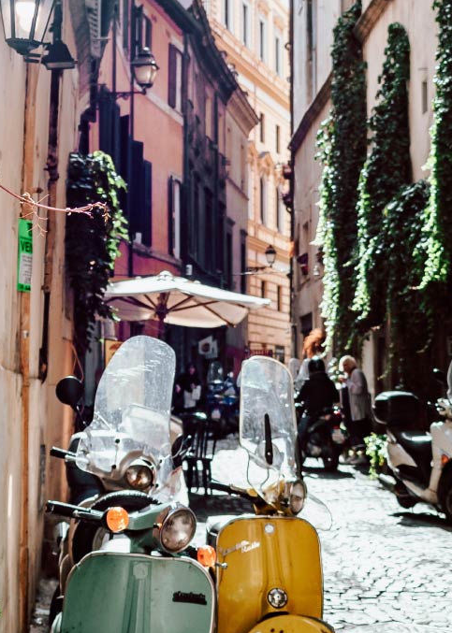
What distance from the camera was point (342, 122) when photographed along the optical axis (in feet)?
69.1

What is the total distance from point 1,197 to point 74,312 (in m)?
7.23

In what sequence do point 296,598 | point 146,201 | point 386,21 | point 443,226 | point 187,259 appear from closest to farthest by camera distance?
point 296,598 < point 443,226 < point 386,21 < point 146,201 < point 187,259

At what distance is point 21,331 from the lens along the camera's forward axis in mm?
6451

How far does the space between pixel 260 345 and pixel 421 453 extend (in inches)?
1545

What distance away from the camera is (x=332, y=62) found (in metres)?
23.1

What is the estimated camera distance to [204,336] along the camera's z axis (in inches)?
1534

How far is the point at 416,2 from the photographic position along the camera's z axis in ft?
55.7

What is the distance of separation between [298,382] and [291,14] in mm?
15829

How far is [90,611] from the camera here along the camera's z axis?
4.06 m

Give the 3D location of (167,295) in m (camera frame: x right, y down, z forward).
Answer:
(-0.73, -0.26, 15.80)

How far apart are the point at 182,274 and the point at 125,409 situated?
94.6ft

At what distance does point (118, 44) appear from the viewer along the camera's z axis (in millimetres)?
25375

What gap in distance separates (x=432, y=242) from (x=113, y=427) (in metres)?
8.74

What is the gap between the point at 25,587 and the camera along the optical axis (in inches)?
259

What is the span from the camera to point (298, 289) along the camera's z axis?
30169 mm

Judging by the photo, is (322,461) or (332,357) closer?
(322,461)

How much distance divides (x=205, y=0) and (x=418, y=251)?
3169 cm

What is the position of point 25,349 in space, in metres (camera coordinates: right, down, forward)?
(-1.04, 0.17, 6.51)

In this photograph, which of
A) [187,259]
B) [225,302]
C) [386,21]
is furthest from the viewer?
[187,259]

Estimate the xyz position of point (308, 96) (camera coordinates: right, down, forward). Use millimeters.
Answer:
(1885, -5018, 28487)

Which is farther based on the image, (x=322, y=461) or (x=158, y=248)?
(x=158, y=248)

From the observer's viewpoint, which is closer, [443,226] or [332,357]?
[443,226]
